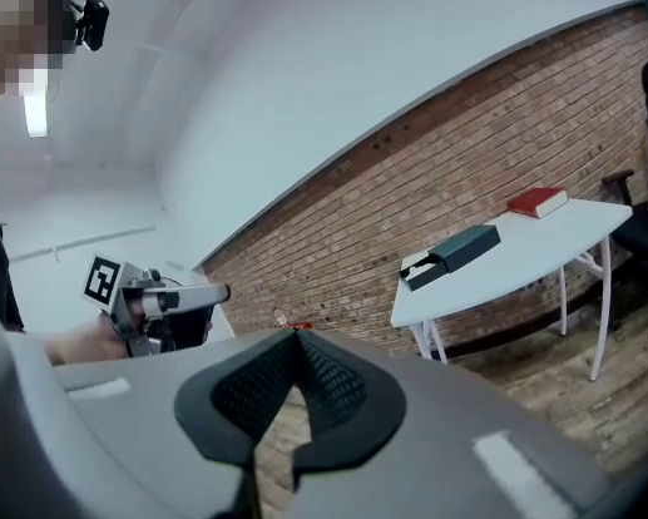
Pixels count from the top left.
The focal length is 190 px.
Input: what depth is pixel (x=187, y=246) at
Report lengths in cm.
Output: Around 188.0 cm.
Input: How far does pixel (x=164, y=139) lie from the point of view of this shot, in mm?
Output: Around 1586 mm.
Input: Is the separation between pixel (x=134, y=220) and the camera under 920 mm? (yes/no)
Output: No.
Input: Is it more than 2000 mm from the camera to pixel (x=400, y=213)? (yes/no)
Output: No.
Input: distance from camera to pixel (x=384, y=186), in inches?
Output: Around 38.5 in.
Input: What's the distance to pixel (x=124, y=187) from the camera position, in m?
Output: Around 1.534 m.
